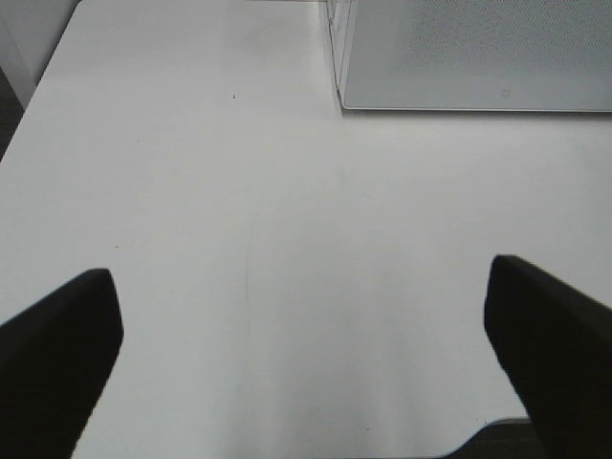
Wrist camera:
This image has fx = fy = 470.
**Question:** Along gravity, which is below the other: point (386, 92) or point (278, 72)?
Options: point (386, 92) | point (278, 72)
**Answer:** point (278, 72)

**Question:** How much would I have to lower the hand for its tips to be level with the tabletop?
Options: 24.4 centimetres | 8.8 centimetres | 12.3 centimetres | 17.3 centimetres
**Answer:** 24.4 centimetres

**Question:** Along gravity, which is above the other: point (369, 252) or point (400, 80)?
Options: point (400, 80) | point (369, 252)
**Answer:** point (400, 80)

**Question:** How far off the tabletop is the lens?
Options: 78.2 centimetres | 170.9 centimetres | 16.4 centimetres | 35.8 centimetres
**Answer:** 35.8 centimetres

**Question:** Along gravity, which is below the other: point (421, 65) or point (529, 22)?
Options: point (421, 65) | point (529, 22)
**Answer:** point (421, 65)

